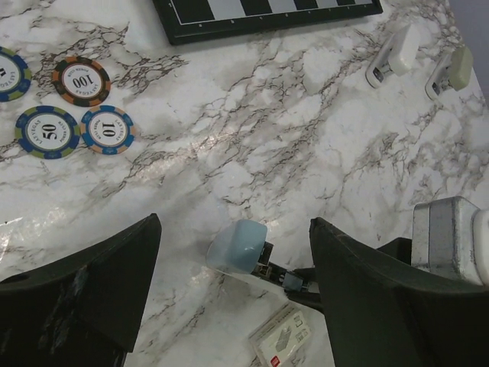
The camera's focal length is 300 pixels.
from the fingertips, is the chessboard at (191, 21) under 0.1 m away Nope.
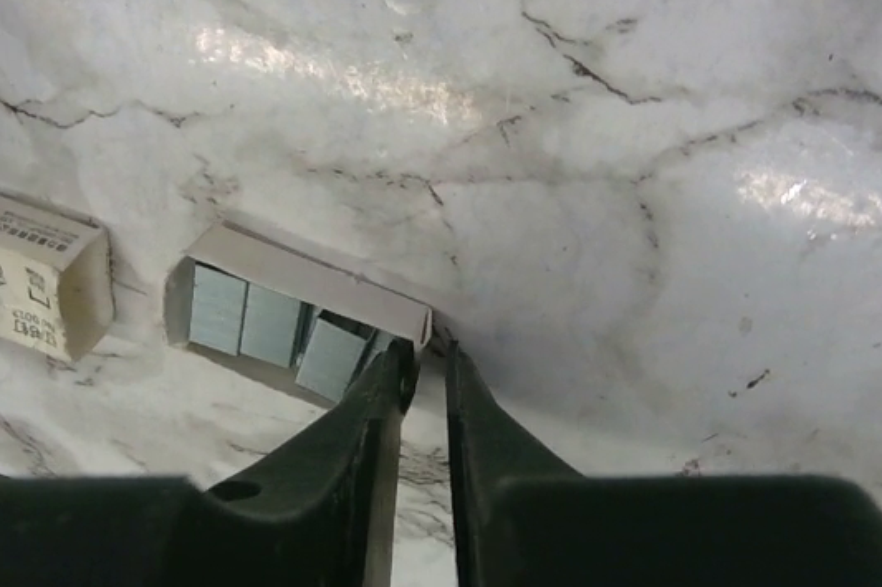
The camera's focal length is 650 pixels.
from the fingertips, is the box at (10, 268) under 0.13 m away Yep.
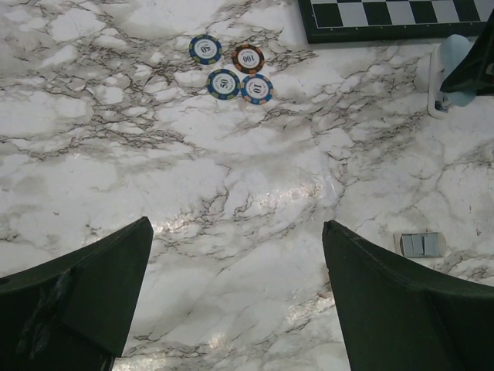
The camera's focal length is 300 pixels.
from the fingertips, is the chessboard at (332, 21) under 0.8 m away Yep.
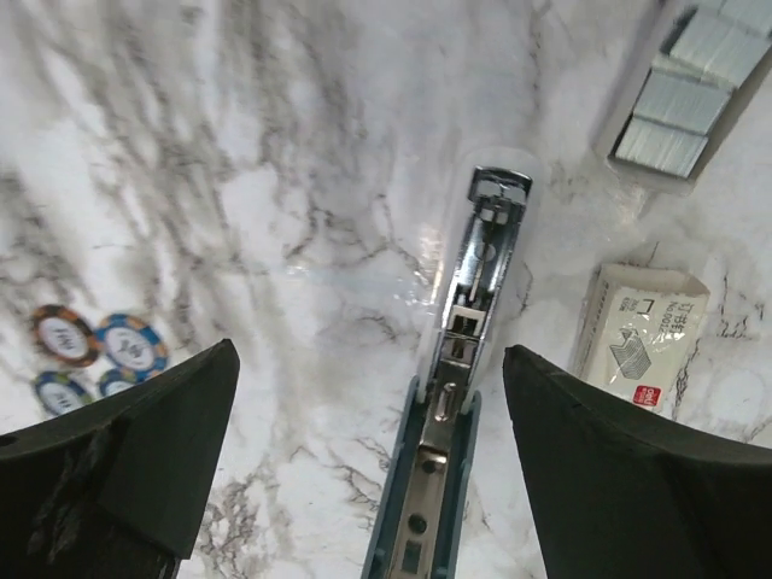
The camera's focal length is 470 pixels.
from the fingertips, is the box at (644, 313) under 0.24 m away Yep.
